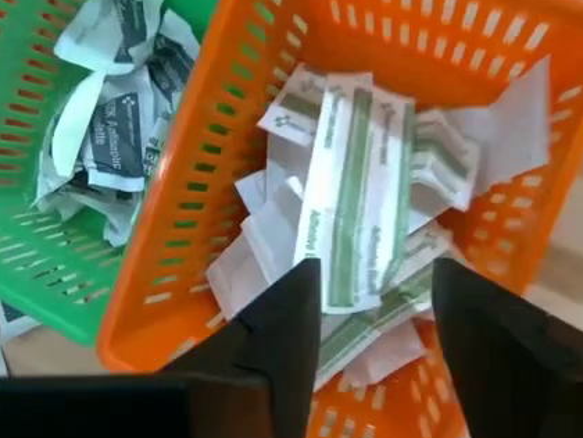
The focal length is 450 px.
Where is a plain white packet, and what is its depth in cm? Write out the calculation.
Position in the image: (397, 348)
Edge pixels: (346, 378), (419, 335)
Size in the image = √((419 - 346)² + (378 - 335)²) = 85 px
Real size ≈ 3.1 cm
Distance = focal length × real size / size in the image = 450 × 3.1 / 85 = 16.4 cm
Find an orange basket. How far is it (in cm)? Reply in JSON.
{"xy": [412, 15], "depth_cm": 15.3}
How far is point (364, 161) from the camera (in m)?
0.158
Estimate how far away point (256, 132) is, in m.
0.175
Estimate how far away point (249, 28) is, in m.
0.147
